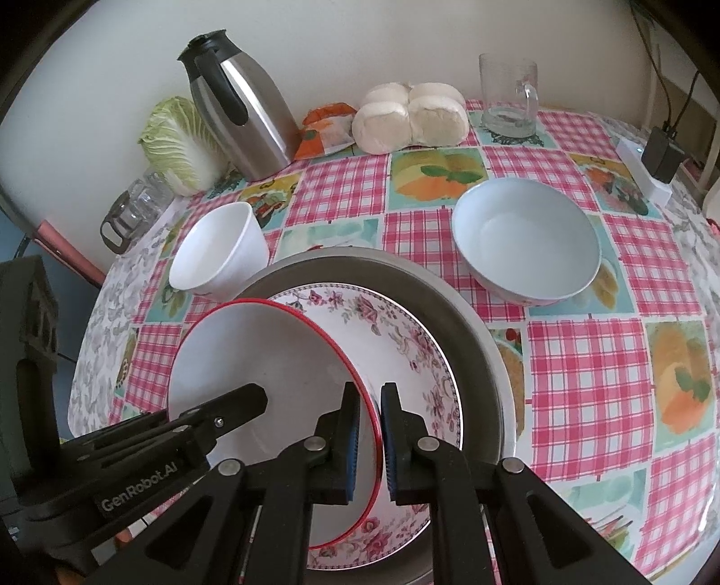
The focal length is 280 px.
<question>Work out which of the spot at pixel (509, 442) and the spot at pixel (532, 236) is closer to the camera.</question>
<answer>the spot at pixel (509, 442)</answer>
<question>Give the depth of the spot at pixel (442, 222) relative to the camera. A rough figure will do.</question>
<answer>249 millimetres</answer>
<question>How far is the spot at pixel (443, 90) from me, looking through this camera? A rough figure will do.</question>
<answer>255 millimetres</answer>
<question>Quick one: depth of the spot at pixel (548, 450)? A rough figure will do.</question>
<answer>143 millimetres</answer>
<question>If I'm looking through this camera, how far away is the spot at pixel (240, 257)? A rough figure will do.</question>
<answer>232 millimetres</answer>
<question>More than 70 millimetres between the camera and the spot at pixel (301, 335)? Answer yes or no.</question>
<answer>yes</answer>
